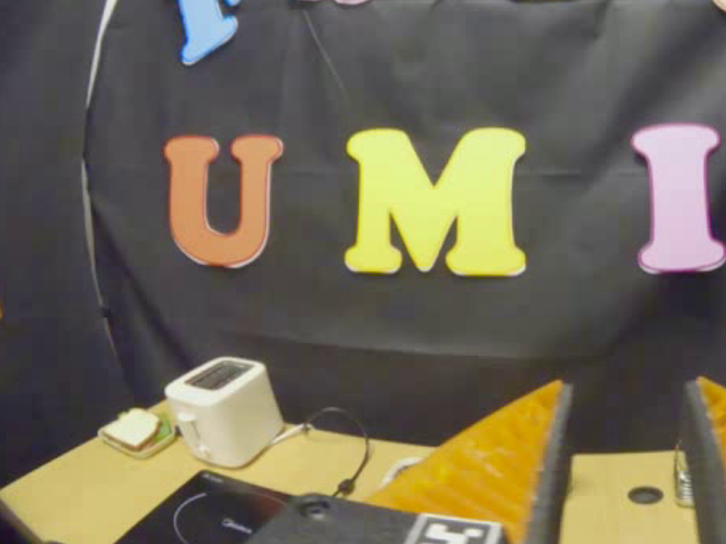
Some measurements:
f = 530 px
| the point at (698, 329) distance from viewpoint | 80.4 cm. |
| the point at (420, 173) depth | 99.4 cm. |
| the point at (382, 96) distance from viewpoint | 100.3 cm. |
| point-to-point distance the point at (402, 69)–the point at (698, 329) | 82.8 cm. |
